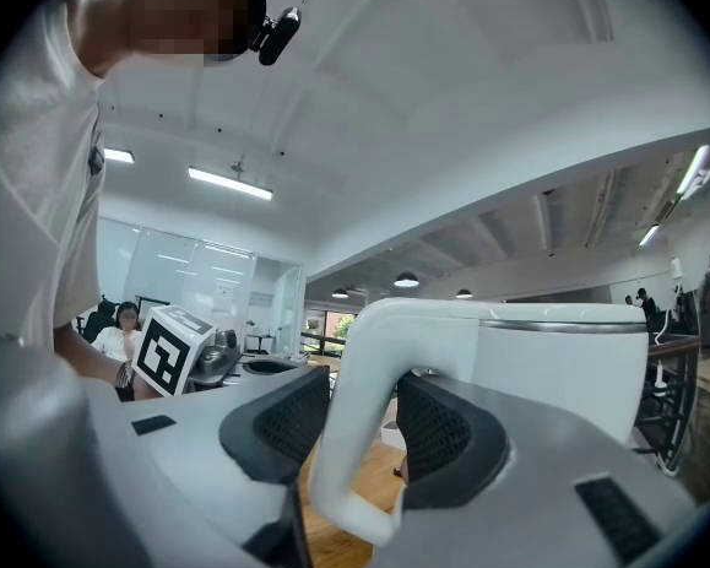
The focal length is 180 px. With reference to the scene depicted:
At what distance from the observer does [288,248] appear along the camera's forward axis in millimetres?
3681

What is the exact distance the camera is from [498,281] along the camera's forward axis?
15.658 feet

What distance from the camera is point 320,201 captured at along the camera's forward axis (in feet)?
11.858

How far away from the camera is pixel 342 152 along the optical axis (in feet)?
8.437

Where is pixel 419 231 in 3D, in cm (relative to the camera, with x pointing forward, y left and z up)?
(178.9, -66.4, 54.0)

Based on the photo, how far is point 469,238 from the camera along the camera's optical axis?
13.815 ft

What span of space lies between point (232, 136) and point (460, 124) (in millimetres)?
3159

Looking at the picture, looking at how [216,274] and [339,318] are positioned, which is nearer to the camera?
[216,274]

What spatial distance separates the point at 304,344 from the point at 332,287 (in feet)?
7.007

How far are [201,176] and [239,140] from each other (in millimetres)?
901

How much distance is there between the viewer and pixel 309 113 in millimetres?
1933

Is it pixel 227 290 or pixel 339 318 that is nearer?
pixel 227 290

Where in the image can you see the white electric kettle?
(557,358)

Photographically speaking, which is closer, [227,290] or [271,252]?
[227,290]

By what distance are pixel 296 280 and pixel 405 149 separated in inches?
121.95

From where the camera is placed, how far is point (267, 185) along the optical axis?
3.141m

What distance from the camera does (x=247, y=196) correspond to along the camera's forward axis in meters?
3.176

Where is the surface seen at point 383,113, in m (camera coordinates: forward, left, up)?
(1.902, -0.358, 2.255)
